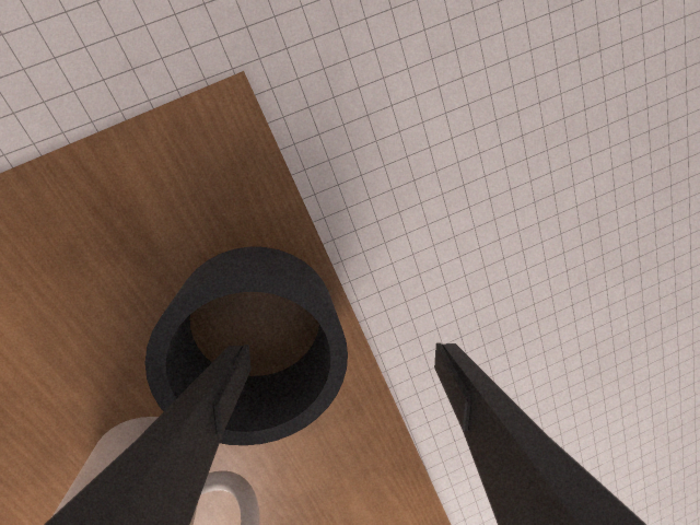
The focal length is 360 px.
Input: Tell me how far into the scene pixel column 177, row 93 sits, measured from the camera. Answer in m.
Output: Close to 0.176 m.
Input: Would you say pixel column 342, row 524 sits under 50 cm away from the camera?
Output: Yes.
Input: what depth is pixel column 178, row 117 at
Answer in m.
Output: It's roughly 0.178 m from the lens.
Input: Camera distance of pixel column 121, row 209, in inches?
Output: Somewhere near 7.3 in.
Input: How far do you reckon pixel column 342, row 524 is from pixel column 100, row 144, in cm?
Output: Roughly 30.4 cm in a straight line.
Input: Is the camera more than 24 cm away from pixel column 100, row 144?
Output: No.
